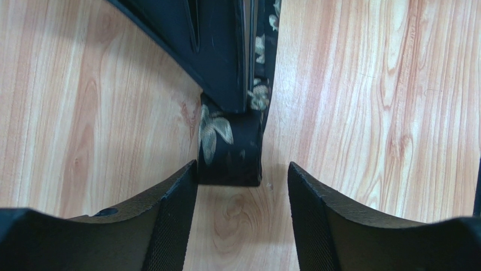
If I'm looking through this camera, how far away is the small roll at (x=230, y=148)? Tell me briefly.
0.132 metres from the camera.
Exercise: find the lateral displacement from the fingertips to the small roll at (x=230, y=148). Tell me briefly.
About 0.006 metres left.
